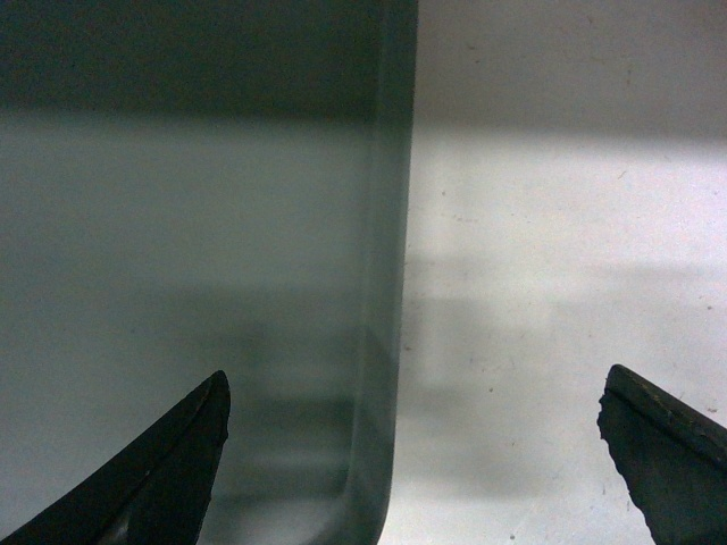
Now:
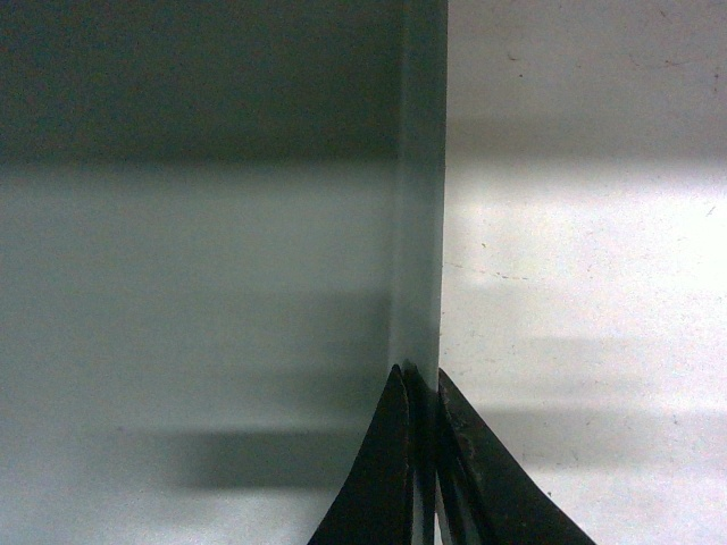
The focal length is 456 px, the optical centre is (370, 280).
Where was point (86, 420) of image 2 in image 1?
[116, 349]
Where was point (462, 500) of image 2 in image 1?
on the gripper
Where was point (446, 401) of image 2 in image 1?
on the gripper
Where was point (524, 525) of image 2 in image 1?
on the gripper
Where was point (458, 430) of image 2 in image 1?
on the gripper
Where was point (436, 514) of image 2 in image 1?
on the gripper
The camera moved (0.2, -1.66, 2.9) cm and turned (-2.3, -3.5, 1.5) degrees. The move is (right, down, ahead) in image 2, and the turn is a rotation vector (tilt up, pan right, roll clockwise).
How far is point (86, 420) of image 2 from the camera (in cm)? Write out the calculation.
Same point in image 1: (116, 349)
Lens distortion: small
With the camera's turn undone = (116, 349) rotated by (2.3, 3.5, -1.5) degrees = (154, 335)
Parallax in y = 335 - 420 = -85 px
Pixels from centre = 335 - 280 = 55 px
Depth = (focal length * move down - pixels from centre * move ahead) / parallax = (456 * (-1.66) - 55 * 2.9) / (-85) = (-756.96 - 159.5) / (-85) = -916.46 / (-85) = 10.8 cm
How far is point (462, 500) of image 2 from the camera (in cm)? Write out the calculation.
Same point in image 1: it moves with the camera, so can't triangulate
Depth by eye ≈ 7.0 cm
